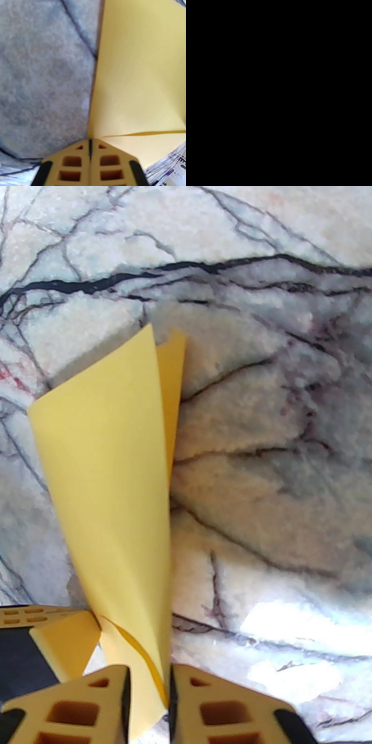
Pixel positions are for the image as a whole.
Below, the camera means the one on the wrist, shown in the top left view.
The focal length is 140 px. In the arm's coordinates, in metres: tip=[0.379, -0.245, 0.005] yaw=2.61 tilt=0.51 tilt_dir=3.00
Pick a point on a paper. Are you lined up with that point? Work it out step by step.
Paper: at (148, 59)
Going straight down, the gripper lands at: (82, 140)
Gap right in the image ≈ 0.040 m
Gap up in the image ≈ 0.056 m
Image right, in the arm's axes = (cos(yaw), sin(yaw)) = (cos(2.61), sin(2.61)) = (-0.862, 0.507)
Image up, in the arm's axes = (-sin(yaw), cos(yaw)) = (-0.507, -0.862)
Move = gap right · image right + gap up · image up = 0.040 · (-0.862, 0.507) + 0.056 · (-0.507, -0.862) = (-0.063, -0.028) m
Target = tip + move = (0.379, -0.245) + (-0.063, -0.028) = (0.316, -0.273) m
Distance to move = √((-0.063)² + (-0.028)²) = 0.069 m
Lined up (within 0.02 m)? 0.069 ≥ 0.02, so no
